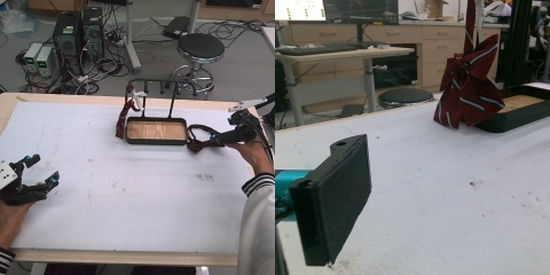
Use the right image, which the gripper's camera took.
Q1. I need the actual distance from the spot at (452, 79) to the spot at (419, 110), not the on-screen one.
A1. around 0.10 metres

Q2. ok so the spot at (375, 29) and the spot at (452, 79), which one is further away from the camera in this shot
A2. the spot at (375, 29)

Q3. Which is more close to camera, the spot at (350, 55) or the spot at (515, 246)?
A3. the spot at (515, 246)

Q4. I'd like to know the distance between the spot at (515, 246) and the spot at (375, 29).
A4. around 2.55 metres

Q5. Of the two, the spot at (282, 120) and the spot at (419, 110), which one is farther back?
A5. the spot at (282, 120)

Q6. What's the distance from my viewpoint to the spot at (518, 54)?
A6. around 2.02 metres

